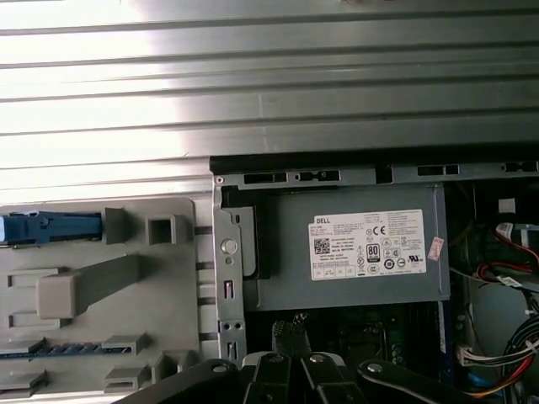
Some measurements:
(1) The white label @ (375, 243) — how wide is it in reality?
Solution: 1.7 inches
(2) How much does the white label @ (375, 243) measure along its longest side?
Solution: 3.0 inches
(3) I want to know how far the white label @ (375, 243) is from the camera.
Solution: 8.6 inches
